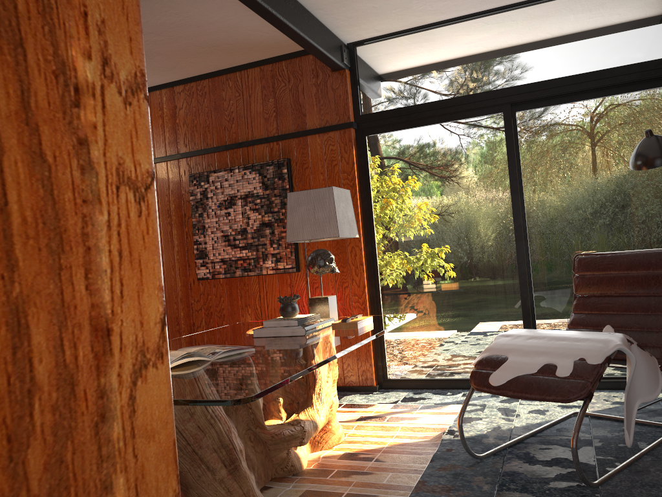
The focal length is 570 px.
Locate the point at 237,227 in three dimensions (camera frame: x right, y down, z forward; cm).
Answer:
(-73, -16, 450)

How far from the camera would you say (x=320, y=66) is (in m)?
4.30

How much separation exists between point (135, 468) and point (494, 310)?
3755 mm

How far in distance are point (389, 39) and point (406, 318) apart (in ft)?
7.30

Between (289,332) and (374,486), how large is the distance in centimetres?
76

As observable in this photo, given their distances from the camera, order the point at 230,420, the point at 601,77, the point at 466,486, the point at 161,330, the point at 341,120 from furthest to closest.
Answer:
1. the point at 341,120
2. the point at 601,77
3. the point at 466,486
4. the point at 230,420
5. the point at 161,330

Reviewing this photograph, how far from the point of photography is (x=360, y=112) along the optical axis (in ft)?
14.0

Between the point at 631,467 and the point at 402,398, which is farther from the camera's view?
the point at 402,398

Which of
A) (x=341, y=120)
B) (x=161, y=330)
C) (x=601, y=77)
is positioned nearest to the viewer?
(x=161, y=330)

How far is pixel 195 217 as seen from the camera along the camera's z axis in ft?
15.3

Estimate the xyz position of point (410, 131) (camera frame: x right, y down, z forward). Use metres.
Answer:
(0.57, -0.84, 4.13)

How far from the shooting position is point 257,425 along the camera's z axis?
2.37 metres

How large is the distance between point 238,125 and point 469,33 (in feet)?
6.12

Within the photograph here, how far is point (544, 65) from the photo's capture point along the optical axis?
3.78m

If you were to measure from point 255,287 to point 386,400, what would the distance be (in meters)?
1.38

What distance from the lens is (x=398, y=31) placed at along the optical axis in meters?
4.13

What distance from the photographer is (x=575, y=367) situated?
91.7 inches

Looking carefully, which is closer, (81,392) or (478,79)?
(81,392)

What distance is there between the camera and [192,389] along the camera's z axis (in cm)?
166

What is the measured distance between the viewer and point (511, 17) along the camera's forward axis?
386cm

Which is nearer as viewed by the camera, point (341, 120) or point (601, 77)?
point (601, 77)

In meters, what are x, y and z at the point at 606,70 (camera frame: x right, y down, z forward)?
(1.74, -1.13, 3.63)

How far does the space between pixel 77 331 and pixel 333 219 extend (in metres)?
2.70
